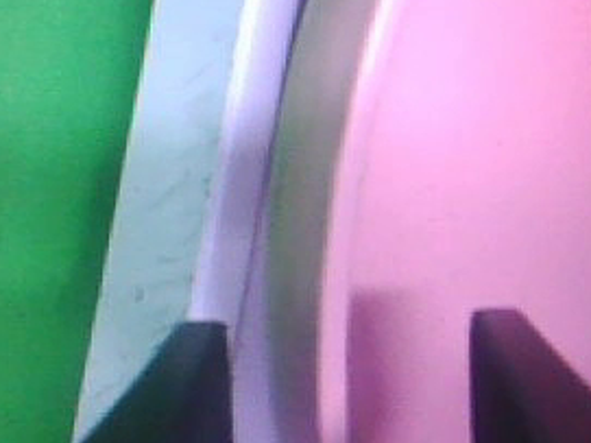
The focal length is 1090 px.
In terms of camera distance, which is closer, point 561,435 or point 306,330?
point 561,435

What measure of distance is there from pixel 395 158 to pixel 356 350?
0.028 metres

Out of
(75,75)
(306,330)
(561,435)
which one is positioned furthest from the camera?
(75,75)

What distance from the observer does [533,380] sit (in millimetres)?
106

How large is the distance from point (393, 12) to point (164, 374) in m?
0.043

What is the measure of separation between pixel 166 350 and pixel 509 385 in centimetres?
3.4

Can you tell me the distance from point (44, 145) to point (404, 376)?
0.068 meters

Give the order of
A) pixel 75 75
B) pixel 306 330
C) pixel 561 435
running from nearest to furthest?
pixel 561 435
pixel 306 330
pixel 75 75

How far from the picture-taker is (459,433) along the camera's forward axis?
17.4 centimetres

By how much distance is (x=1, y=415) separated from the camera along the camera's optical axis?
18.5 cm

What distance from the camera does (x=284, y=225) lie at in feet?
0.427

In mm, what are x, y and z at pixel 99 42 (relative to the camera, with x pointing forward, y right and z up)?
(179, -32, 29)

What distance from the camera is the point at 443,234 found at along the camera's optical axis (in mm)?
168

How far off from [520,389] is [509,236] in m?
0.073

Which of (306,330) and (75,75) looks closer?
(306,330)

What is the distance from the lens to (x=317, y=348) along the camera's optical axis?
11.8cm

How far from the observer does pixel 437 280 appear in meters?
0.169

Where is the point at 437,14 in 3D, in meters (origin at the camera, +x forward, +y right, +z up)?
(0.158, 0.021, 0.030)

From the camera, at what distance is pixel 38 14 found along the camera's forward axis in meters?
0.172

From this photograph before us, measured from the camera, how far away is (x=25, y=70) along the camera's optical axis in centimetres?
17.3

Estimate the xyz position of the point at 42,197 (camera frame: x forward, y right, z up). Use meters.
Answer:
(0.180, -0.041, 0.004)
